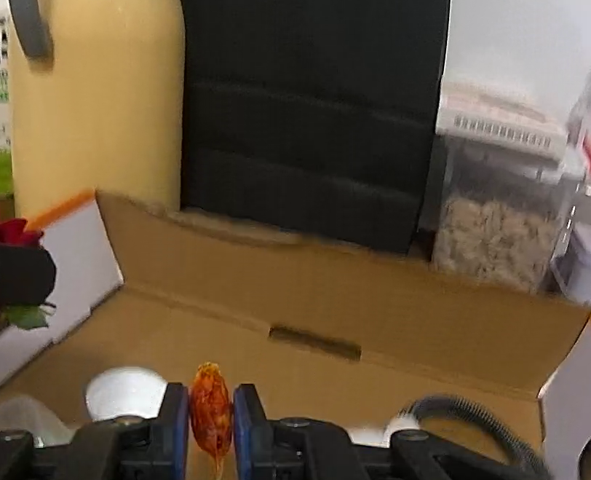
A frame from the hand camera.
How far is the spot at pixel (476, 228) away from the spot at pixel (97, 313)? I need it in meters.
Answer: About 0.288 meters.
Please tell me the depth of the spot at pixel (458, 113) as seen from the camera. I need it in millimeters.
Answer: About 358 millimeters.
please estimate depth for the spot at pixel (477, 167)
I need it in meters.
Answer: About 0.396 meters.
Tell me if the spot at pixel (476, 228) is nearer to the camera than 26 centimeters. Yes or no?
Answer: No.
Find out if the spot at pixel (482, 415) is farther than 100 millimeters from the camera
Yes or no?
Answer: Yes.
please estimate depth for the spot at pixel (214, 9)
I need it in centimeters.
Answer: About 44.1 centimeters.
